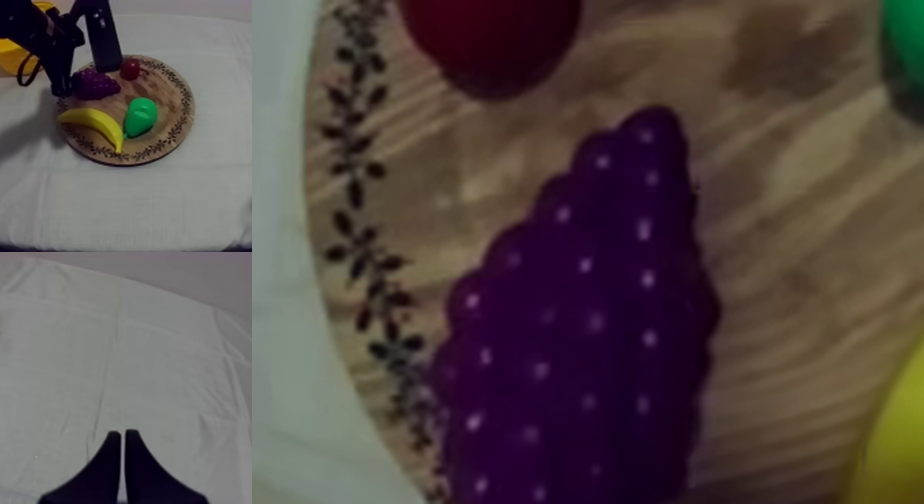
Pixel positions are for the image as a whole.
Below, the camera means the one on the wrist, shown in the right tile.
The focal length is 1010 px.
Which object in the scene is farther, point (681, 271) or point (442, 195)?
point (442, 195)

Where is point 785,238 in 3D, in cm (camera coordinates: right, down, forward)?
(5.5, -0.4, 27.7)

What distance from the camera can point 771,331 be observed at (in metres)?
0.278

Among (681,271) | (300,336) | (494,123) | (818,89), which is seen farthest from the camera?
(300,336)

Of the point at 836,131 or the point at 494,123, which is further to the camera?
the point at 494,123

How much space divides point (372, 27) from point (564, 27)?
0.070m

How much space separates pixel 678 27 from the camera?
0.292 metres

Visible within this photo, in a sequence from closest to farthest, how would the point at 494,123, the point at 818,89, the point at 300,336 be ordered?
the point at 818,89 → the point at 494,123 → the point at 300,336

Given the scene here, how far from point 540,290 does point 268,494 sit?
163 millimetres

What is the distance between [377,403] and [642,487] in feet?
0.345

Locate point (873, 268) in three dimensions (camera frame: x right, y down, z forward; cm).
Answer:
(7.8, 0.4, 26.7)

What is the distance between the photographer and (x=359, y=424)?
1.093 ft

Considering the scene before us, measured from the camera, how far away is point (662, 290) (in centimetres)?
25.1

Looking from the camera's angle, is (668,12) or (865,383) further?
(668,12)

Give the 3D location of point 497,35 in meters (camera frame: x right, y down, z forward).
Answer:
(-0.025, -0.061, 0.279)

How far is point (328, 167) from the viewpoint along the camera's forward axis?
1.077 feet

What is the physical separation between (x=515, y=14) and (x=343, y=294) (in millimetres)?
110

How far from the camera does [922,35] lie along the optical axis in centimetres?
21.8

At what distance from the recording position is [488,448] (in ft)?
0.818

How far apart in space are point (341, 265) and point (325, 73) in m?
0.066

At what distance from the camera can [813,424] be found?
0.271 metres

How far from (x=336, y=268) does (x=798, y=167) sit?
0.499 feet

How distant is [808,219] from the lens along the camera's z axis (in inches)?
10.84
